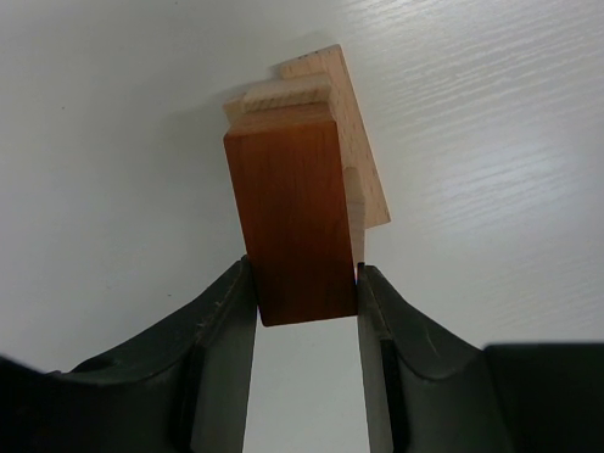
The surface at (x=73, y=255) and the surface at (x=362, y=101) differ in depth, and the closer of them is the surface at (x=362, y=101).
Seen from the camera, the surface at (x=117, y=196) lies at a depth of 8.5 inches.
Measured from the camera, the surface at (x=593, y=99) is 7.4 inches away.
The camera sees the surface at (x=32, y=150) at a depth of 8.2 inches.
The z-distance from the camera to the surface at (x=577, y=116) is 7.5 inches.
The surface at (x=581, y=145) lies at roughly 7.8 inches from the camera.
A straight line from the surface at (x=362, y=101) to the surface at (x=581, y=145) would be 3.8 inches long.
